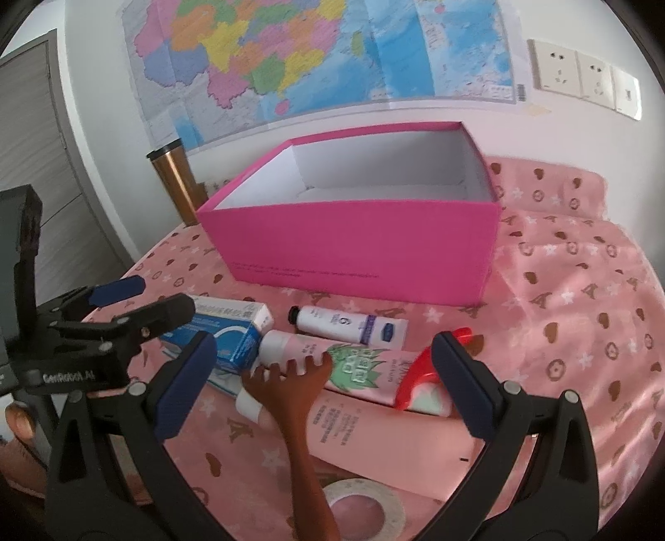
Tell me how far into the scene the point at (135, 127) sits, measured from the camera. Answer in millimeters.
Approximately 596 mm.
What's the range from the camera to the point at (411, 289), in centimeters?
It's about 21.1 cm away.
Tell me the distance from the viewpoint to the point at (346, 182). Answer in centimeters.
About 42.3 cm.
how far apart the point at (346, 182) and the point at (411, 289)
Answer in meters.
Looks like 0.268 m.
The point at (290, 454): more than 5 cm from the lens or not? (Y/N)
Y
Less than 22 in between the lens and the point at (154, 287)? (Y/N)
Y
